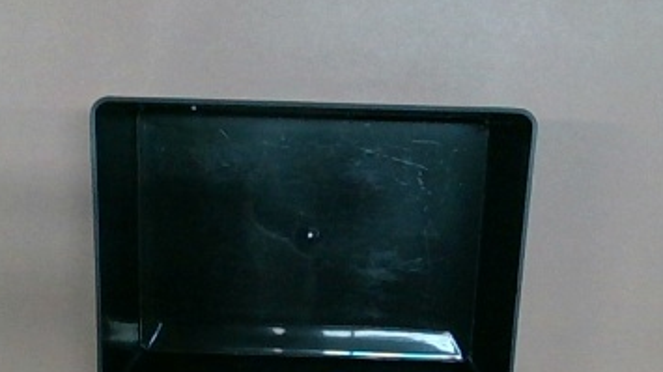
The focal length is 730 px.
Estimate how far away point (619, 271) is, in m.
0.632
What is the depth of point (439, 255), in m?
0.632
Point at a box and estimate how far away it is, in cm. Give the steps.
Pixel: (120, 247)
Endpoints: (95, 253), (521, 266)
Apparent size = √((521 - 95)² + (266 - 253)²) = 426 px
Actual size ≈ 33.6 cm
Depth = focal length · actual size / apparent size = 730 · 33.6 / 426 = 57.6 cm
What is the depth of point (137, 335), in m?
0.636
